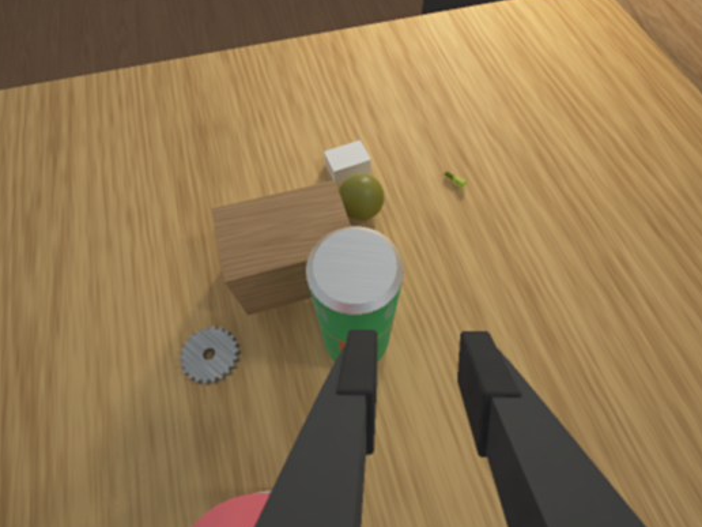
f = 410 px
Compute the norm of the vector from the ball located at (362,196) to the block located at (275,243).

9.4 centimeters

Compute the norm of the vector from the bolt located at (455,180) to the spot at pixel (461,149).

4.9 centimeters

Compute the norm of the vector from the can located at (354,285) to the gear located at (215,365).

16.5 centimeters

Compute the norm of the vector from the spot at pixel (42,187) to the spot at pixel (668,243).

60.1 centimeters

